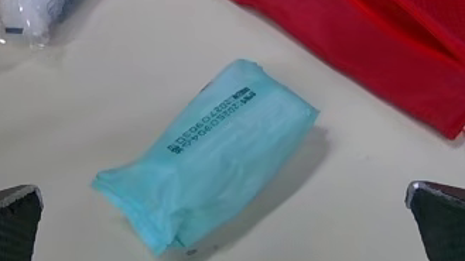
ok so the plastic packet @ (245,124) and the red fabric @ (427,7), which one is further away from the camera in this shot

The red fabric.

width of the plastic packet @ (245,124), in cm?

4 cm.

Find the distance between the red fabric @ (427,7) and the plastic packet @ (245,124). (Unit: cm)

15 cm.

